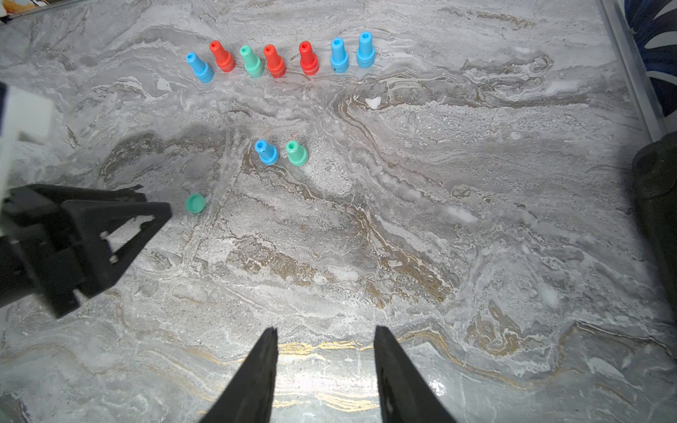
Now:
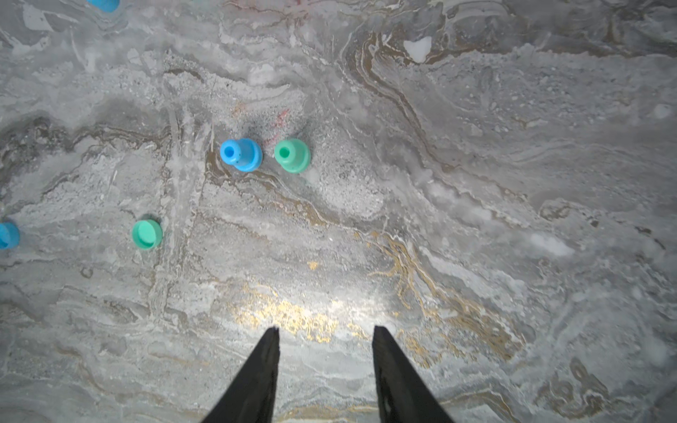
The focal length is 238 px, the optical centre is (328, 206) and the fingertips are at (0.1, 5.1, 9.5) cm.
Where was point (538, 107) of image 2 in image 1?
[443, 132]
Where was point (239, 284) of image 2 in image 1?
[250, 240]
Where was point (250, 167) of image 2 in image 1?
[270, 160]
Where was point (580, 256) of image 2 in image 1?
[482, 222]
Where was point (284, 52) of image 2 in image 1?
[298, 103]
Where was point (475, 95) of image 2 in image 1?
[406, 126]
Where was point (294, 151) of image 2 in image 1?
[297, 146]
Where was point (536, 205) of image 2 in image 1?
[449, 188]
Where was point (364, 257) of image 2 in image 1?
[337, 221]
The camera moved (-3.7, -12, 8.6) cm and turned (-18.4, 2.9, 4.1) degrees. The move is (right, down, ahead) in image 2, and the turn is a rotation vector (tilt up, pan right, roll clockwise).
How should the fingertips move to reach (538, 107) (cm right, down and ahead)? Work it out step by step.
Same point in image 1: (443, 132)
Lens distortion: small
Corrected for the turn = (443, 132) rotated by (18.4, -2.9, -4.1) degrees = (438, 29)
Disparity in x = 438 − 538 = -100 px
Pixels from centre = 438 − 328 = 110 px
Depth = (focal length × move right − pixels from centre × move ahead) ÷ disparity = (238 × (-3.7) − 110 × 8.6) ÷ (-100) = (-880.6 − 946) ÷ (-100) = -1826.6 ÷ (-100) = 18.3 cm
Right of the camera ≈ 16.3 cm
Down from the camera ≈ -7.2 cm
Offset = (right, down, depth) − fingertips = (16.3, -7.2, 18.3) − (0.1, 5.1, 9.5) = (16.2, -12.3, 8.8) cm
Would the fingertips close on that exact spot? no
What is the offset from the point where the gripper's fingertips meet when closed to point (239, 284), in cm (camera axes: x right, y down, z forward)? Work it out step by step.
Same point in image 1: (250, 240)
Lens distortion: small
Corrected for the turn = (250, 240) rotated by (18.4, -2.9, -4.1) degrees = (236, 169)
Disparity in y = 169 − 284 = -115 px
Pixels from centre = 169 − 206 = -37 px
Depth = (focal length × move down − pixels from centre × move ahead) ÷ disparity = (238 × (-12) − (-37) × 8.6) ÷ (-115) = (-2856 − (-318.2)) ÷ (-115) = -2537.8 ÷ (-115) = 22.1 cm
Right of the camera ≈ -8.3 cm
Down from the camera ≈ 6.8 cm
Offset = (right, down, depth) − fingertips = (-8.3, 6.8, 22.1) − (0.1, 5.1, 9.5) = (-8.4, 1.7, 12.6) cm
Would the fingertips close on that exact spot? no
